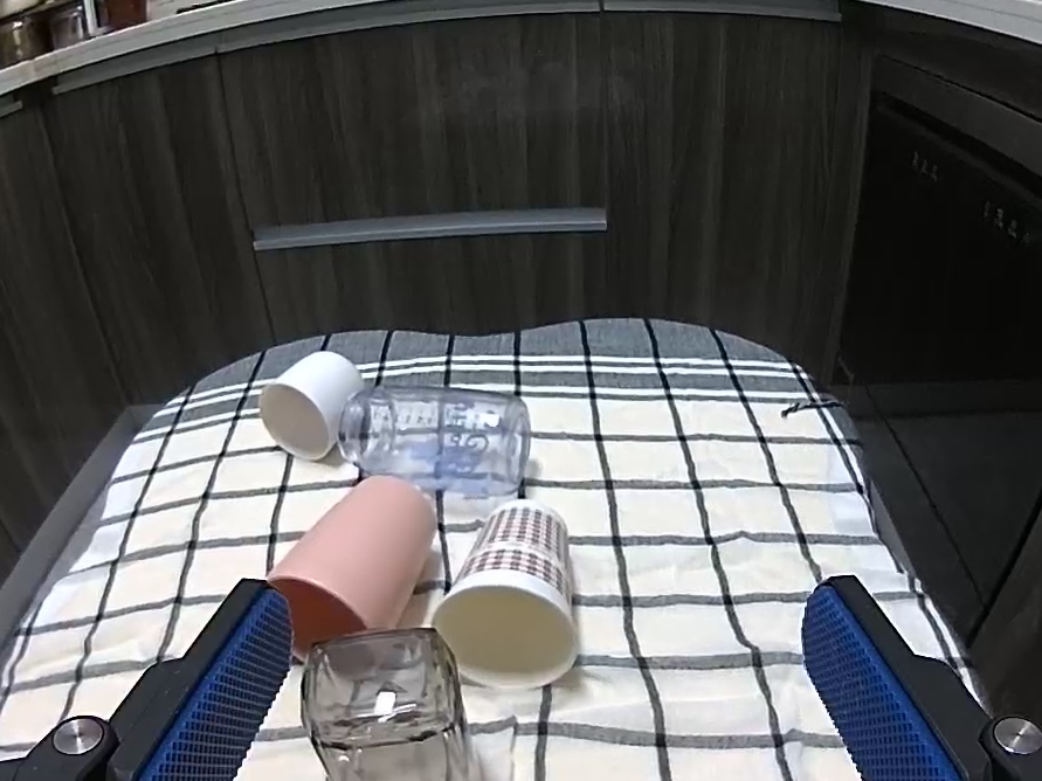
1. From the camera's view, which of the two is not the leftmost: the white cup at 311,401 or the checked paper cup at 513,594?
The checked paper cup.
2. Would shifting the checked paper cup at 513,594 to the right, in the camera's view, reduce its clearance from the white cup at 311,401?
No.
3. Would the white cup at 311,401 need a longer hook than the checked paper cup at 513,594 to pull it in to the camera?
Yes.
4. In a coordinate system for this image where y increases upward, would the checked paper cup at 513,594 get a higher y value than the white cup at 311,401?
No.
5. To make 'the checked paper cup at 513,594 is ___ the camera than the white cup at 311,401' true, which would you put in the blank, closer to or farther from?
Closer to.
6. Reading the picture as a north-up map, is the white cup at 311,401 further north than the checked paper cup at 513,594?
Yes.
